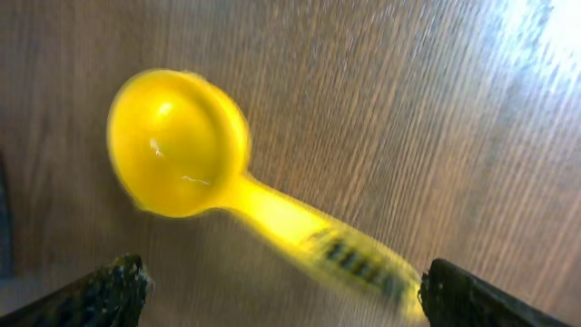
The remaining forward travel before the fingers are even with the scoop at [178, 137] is 0.081 m.
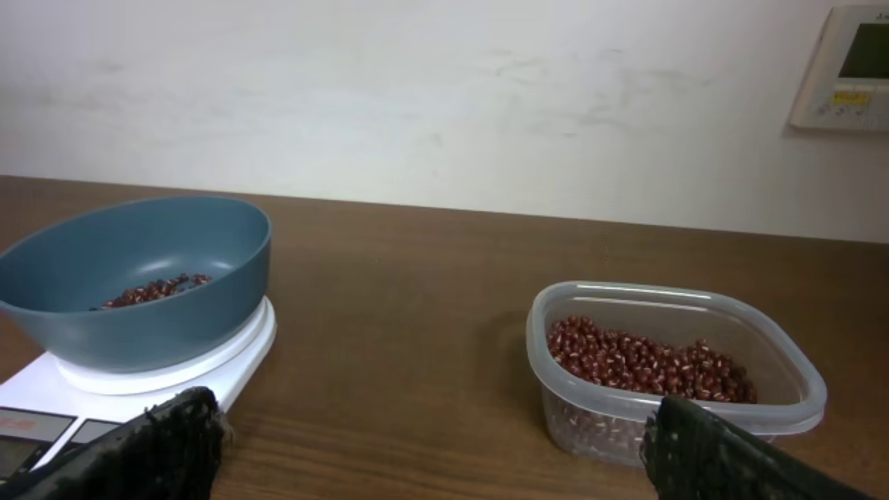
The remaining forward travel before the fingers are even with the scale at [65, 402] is 0.148 m.
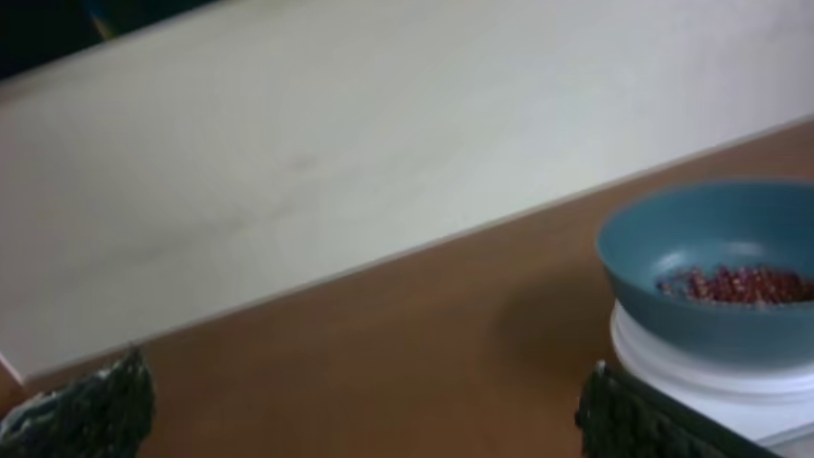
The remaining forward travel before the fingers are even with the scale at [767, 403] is 0.131 m.
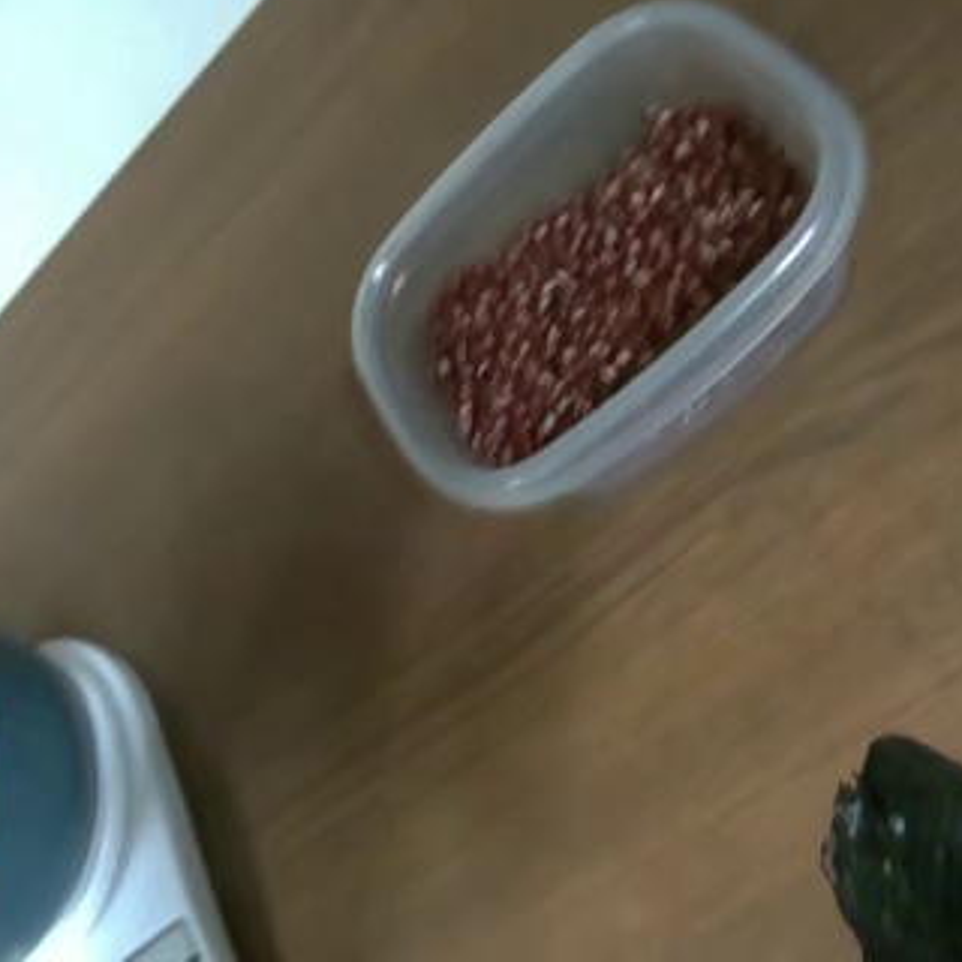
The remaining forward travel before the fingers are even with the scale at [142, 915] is 0.204 m.
